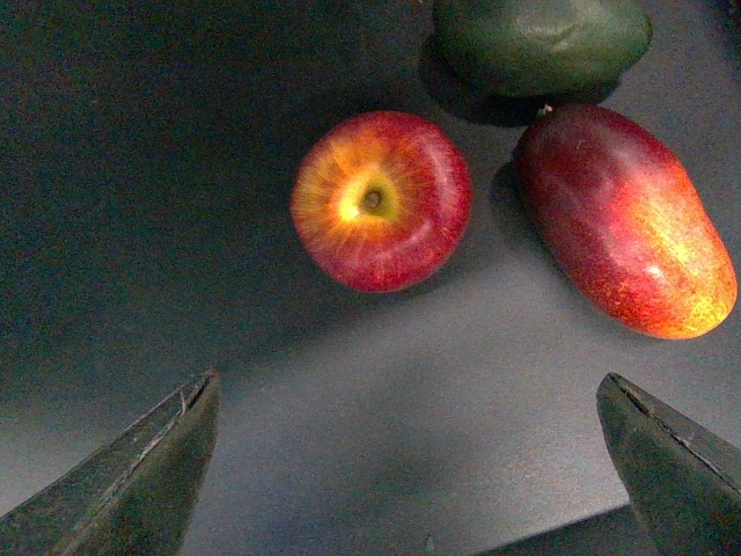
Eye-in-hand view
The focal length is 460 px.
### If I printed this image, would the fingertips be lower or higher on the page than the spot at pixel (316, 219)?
Lower.

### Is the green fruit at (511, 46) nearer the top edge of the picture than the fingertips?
Yes.

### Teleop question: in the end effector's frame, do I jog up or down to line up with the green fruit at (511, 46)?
Up.

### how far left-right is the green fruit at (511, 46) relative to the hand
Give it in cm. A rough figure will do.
5 cm to the right.

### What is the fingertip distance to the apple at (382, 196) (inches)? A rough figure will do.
Around 4 in.

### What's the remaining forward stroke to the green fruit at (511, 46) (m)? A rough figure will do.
Around 0.14 m.

